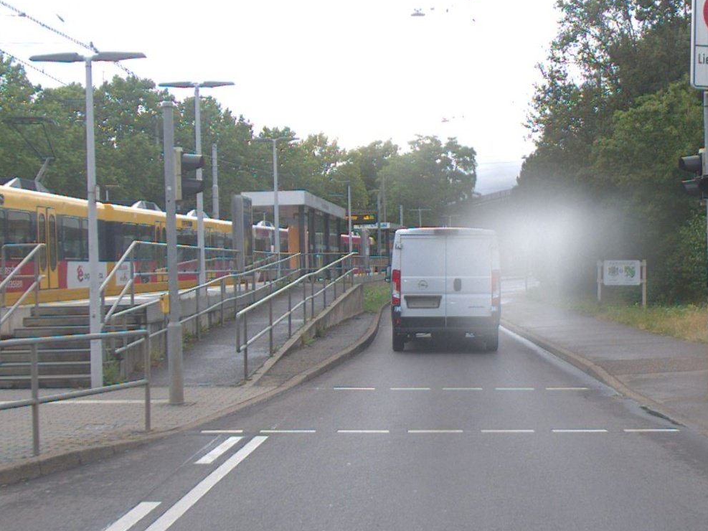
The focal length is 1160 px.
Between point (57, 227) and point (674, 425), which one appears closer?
point (674, 425)

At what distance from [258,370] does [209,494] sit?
8.53 metres

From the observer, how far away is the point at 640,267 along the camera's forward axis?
31.2m

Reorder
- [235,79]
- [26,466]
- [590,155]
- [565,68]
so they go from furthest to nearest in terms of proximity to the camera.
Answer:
[565,68] → [590,155] → [235,79] → [26,466]

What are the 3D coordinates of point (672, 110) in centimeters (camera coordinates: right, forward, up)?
(892, 3177, 416)

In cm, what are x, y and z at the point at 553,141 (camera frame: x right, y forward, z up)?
(752, 4319, 446)

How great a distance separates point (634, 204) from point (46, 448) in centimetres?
2508

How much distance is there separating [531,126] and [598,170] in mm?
7440

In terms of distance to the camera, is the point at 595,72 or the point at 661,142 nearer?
the point at 661,142

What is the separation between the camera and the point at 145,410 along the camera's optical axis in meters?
12.3

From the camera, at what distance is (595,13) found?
41335mm

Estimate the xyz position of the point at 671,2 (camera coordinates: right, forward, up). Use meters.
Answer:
(3.64, 13.00, 2.87)

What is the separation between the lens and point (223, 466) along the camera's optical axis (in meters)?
8.82

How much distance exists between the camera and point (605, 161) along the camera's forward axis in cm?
3373

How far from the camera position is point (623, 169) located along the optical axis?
108 ft

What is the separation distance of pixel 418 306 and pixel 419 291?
0.25 metres

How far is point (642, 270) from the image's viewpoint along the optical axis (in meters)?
31.2

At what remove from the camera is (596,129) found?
39.8 metres

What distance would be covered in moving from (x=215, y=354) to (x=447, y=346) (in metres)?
5.37

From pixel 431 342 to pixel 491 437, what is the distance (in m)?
12.6

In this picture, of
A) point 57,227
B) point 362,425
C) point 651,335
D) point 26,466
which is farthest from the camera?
point 57,227

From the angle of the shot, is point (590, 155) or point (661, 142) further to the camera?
point (590, 155)

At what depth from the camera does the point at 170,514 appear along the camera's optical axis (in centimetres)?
713
